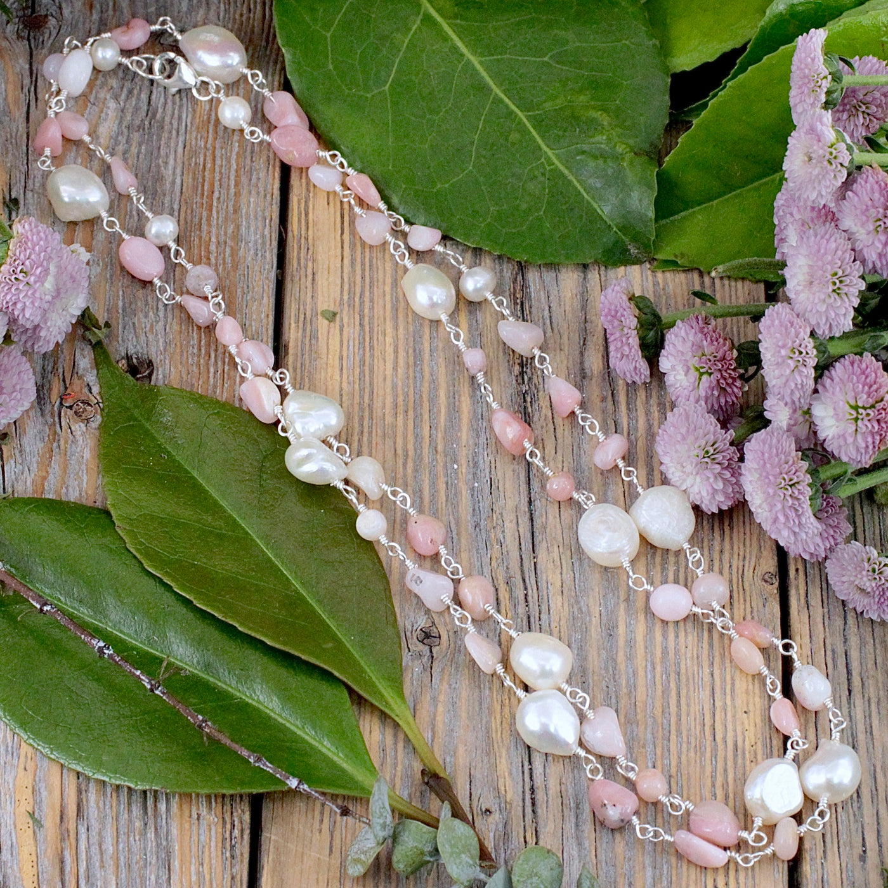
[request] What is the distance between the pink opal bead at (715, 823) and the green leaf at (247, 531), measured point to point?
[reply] Roughly 3.7 inches in a straight line.
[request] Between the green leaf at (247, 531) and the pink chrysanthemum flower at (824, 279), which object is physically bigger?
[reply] The green leaf, in real size.
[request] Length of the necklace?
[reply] About 7.7 inches, I think.
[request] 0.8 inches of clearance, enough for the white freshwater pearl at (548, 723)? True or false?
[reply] True
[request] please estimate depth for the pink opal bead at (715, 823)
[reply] It's 10.2 inches away.
